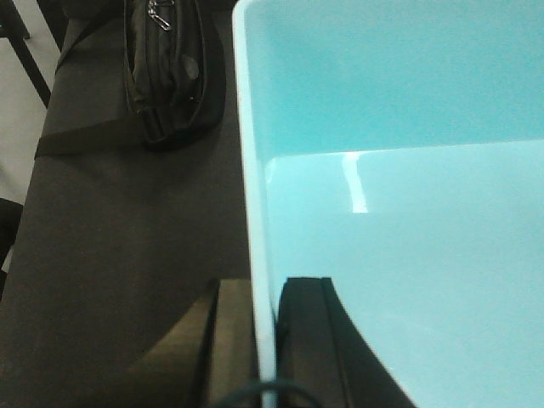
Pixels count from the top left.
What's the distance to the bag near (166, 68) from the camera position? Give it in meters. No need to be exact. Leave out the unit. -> 0.49
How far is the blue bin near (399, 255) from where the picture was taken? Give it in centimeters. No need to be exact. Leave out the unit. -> 22
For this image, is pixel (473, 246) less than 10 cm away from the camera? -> No.
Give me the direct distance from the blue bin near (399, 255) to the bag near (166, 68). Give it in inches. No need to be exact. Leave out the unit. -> 15
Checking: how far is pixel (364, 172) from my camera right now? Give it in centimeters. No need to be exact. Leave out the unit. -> 24
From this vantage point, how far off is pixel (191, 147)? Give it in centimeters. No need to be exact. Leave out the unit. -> 54
